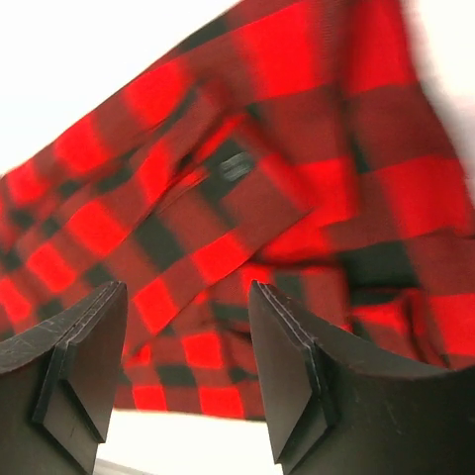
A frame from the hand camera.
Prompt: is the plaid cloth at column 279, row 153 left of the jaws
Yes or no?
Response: no

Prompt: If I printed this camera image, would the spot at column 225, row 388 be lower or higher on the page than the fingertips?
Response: lower

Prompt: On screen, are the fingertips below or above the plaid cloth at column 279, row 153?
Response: below

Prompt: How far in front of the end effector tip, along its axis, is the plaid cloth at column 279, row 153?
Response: 9.3 cm

